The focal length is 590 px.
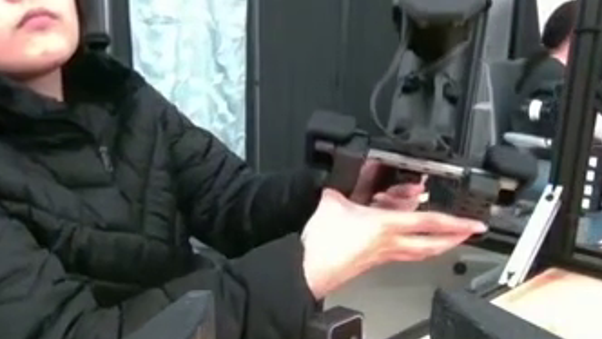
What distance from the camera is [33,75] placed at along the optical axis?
548 millimetres

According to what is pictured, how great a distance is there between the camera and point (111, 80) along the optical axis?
63.7 cm

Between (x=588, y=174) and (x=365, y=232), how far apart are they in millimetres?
491

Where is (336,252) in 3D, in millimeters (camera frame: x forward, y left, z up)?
(458, -27, -65)

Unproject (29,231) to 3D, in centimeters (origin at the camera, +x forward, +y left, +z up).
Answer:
(51.0, 23.9, -5.4)

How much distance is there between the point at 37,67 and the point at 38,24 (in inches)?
1.55

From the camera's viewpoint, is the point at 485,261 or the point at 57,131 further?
the point at 485,261

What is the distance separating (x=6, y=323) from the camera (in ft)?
1.45

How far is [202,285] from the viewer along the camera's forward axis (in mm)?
470

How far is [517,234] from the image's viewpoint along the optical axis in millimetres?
838

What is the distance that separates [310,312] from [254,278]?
0.05 meters

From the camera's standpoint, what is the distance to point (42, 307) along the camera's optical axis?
1.494ft

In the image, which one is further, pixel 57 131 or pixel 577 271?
pixel 577 271

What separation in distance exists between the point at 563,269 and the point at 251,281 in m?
0.50

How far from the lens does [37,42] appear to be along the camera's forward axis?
53.2 cm

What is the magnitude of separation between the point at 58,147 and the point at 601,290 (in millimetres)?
634

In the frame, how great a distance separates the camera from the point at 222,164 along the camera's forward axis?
0.68 metres

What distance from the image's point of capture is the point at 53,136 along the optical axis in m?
0.56

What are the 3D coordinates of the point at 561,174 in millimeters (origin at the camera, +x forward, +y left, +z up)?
(791, -342, -9)

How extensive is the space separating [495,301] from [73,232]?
0.46 metres
